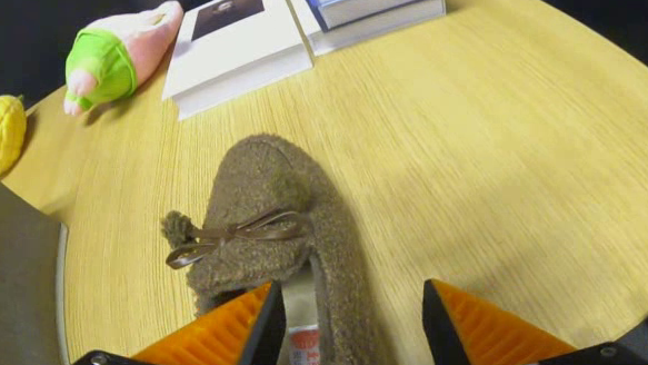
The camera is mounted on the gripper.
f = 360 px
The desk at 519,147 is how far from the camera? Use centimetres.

23.7 cm

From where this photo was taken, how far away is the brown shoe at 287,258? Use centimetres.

16.5 cm

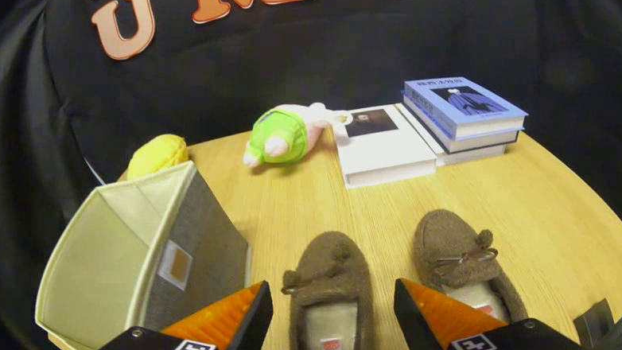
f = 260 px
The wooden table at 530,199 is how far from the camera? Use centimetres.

30.5 cm

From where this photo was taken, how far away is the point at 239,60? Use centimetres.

66.7 cm

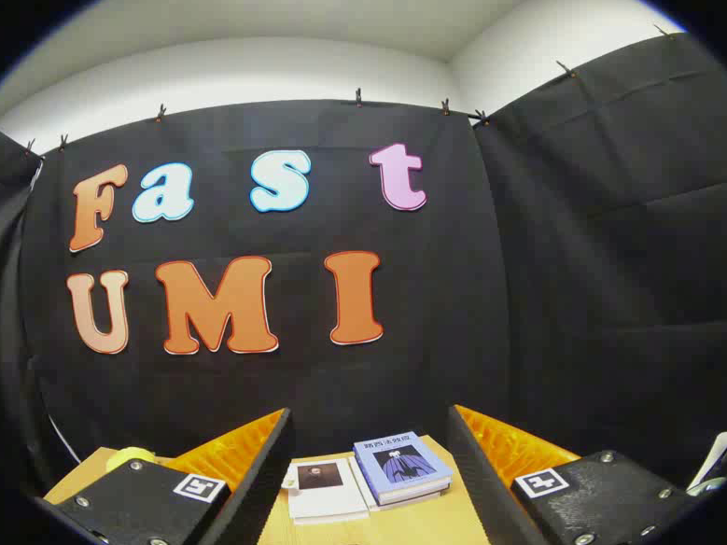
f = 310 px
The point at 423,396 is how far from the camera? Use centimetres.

91.9 cm

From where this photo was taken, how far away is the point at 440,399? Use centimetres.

92.3 cm

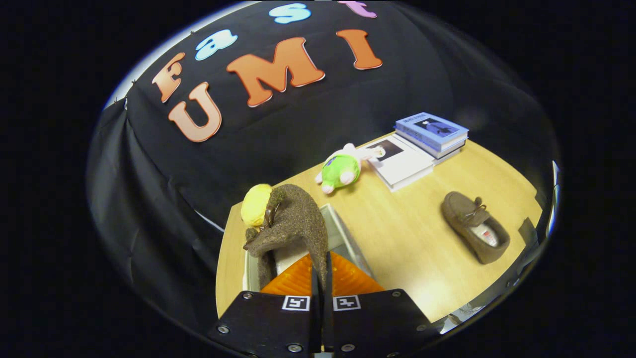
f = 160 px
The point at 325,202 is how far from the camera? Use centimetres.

52.5 cm

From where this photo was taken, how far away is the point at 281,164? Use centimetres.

78.4 cm

